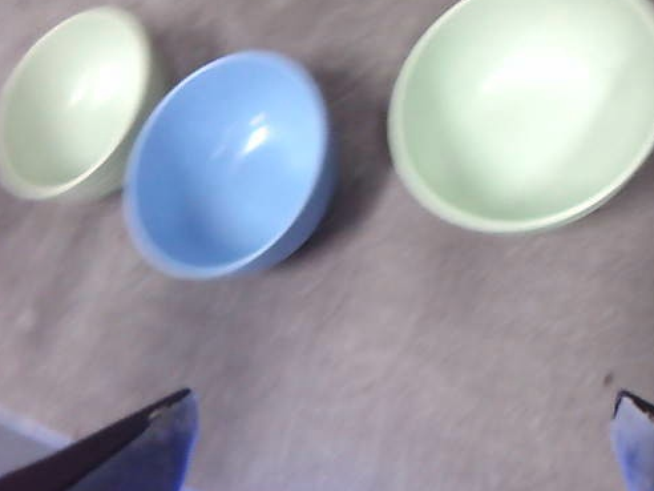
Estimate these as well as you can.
Estimate the sideways and vertical offset of the green bowl near 535,95 from the gripper's line of sight. Give it in centimeters. right: 7.4 centimeters; up: 5.2 centimeters
Work out how far the gripper fingertips are from the blue bowl near 230,174. Give it in centimeters. 31.7 centimeters
